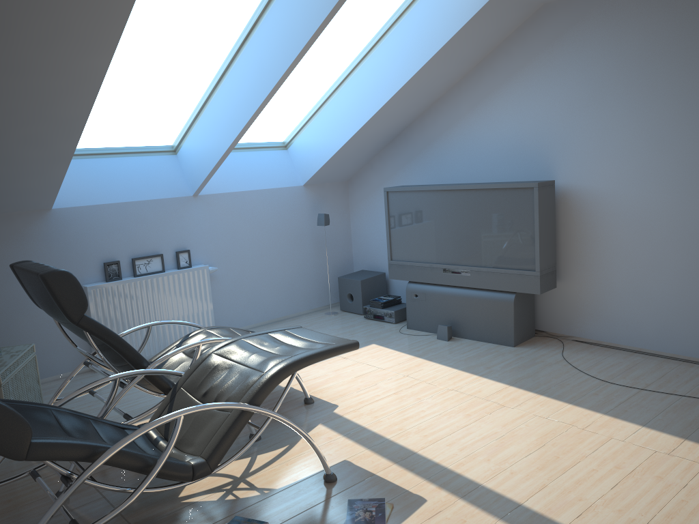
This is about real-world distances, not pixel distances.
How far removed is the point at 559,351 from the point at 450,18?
9.74ft

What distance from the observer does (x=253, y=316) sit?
6.67 metres

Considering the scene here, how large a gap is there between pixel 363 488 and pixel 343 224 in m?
4.53

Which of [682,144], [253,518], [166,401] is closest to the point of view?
[253,518]

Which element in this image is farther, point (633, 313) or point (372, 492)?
point (633, 313)

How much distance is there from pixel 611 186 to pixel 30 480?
15.3 feet

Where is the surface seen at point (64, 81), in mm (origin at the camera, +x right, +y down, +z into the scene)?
(-1778, -1127, 3777)

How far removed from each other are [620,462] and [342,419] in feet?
5.66

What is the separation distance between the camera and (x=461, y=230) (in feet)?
18.4

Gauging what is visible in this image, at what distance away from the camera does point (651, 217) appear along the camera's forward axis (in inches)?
188

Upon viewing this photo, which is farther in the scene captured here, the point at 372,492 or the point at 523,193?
the point at 523,193

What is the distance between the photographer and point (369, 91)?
5929 millimetres

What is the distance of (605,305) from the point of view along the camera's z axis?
516 centimetres

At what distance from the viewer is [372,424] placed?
399 centimetres

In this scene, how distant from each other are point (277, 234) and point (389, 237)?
134 cm

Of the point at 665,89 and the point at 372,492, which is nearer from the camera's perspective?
the point at 372,492

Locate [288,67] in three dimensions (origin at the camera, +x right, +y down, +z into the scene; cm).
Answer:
(-46, -147, 459)

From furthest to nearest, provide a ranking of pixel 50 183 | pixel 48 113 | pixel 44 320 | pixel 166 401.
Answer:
pixel 44 320
pixel 50 183
pixel 48 113
pixel 166 401

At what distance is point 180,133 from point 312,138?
145cm

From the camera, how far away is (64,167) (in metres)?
4.70

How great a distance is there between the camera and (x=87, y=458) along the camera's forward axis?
2485mm

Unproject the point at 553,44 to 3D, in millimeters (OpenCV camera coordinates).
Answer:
(1735, -1857, 5154)

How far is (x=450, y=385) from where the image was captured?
4585 millimetres
